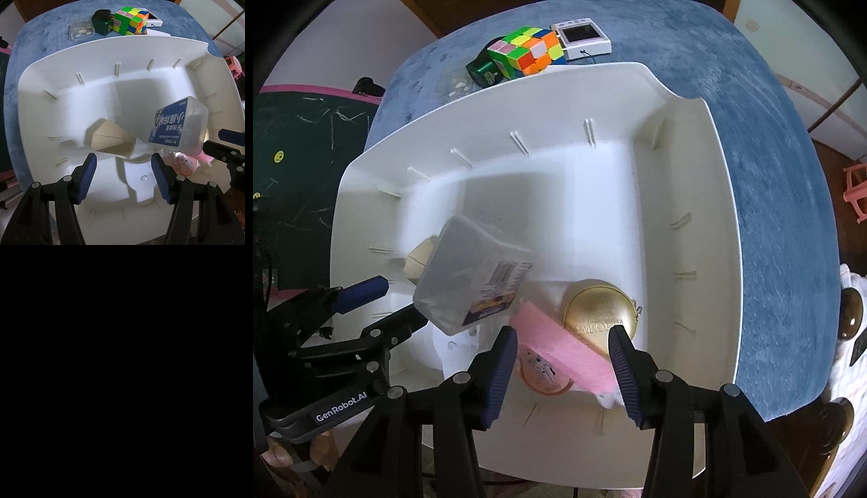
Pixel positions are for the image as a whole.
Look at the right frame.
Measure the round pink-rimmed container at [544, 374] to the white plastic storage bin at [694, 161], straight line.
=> 0.174 metres
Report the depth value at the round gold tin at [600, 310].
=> 0.160 metres
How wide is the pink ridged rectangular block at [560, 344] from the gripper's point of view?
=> 0.025 metres
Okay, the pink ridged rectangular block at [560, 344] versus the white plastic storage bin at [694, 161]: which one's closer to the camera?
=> the white plastic storage bin
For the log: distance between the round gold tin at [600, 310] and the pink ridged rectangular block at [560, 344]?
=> 0.036 metres
